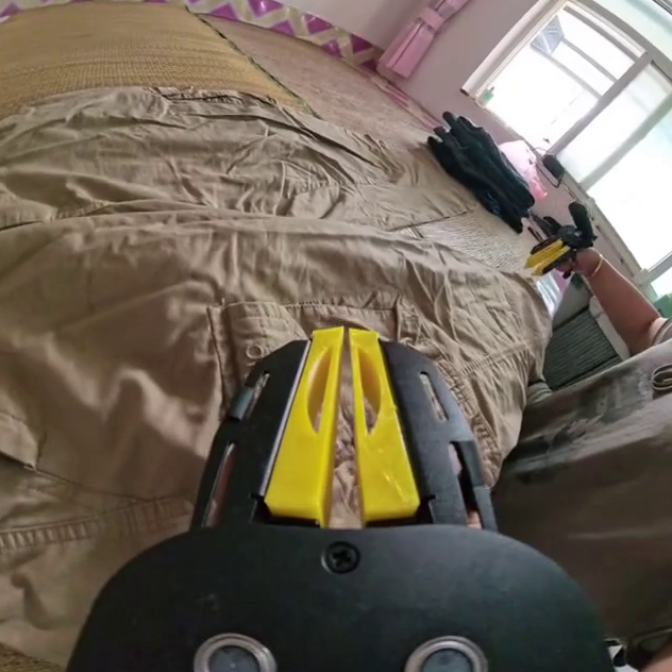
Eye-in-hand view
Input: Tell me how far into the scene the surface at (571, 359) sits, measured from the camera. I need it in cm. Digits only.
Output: 208.0
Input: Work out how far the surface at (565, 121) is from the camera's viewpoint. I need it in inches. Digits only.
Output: 66.8
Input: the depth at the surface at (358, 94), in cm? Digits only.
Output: 132.5
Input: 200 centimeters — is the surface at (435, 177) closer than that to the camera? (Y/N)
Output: Y.
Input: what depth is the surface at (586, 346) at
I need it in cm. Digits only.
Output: 196.9
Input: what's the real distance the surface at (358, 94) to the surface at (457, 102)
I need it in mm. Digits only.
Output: 1550
